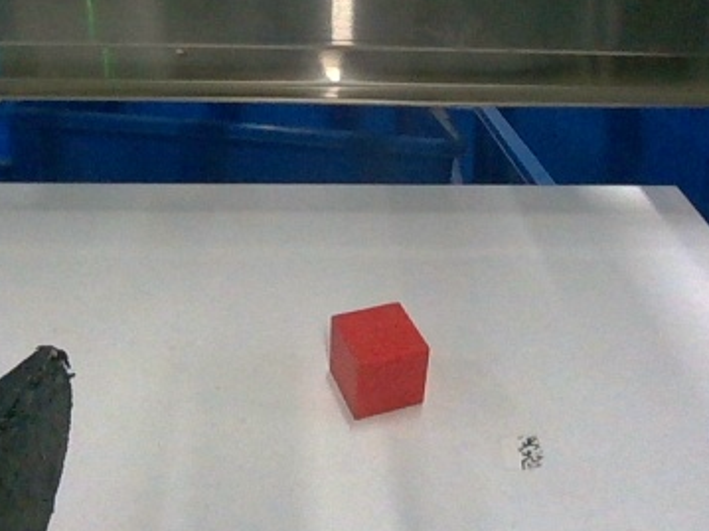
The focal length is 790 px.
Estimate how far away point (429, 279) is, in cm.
45.6
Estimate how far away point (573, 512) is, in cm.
32.3
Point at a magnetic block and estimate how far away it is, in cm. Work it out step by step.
Position in the image: (380, 360)
Endpoints: (367, 308), (393, 411)
Size in the image = sqrt((393 - 367)^2 + (411 - 308)^2) = 106 px
True size ≈ 4.9 cm
Distance = focal length * true size / size in the image = 790 * 4.9 / 106 = 36.5 cm
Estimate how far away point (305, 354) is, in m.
0.40
